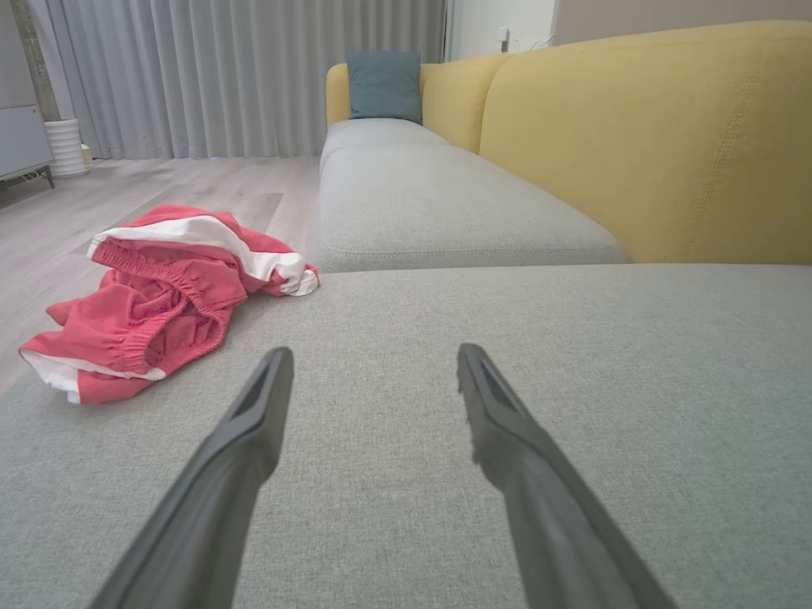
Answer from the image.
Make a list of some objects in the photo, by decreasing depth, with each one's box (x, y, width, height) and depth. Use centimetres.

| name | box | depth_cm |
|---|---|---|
| gray curtain | [51, 0, 394, 158] | 321.2 |
| white ribbed pot | [44, 119, 44, 59] | 268.5 |
| dark teal pillow | [347, 52, 75, 72] | 251.3 |
| red and white clothing | [19, 206, 300, 198] | 34.0 |

